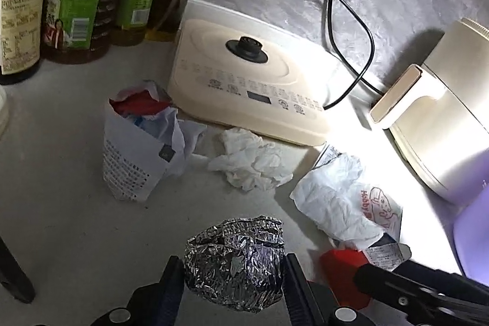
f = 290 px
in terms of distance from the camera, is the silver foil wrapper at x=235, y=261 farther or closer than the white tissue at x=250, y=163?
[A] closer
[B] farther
[A] closer

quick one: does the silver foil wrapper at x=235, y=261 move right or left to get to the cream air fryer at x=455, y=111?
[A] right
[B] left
[A] right

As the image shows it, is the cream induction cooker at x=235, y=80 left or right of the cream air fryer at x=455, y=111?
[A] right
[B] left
[B] left

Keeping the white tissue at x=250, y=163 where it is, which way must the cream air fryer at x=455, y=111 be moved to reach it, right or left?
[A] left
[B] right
[A] left

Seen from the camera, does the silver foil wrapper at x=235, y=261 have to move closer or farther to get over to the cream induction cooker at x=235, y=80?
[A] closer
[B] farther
[B] farther

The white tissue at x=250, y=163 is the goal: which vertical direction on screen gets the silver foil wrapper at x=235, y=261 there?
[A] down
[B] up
[B] up

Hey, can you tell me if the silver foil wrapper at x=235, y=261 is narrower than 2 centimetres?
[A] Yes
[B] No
[B] No

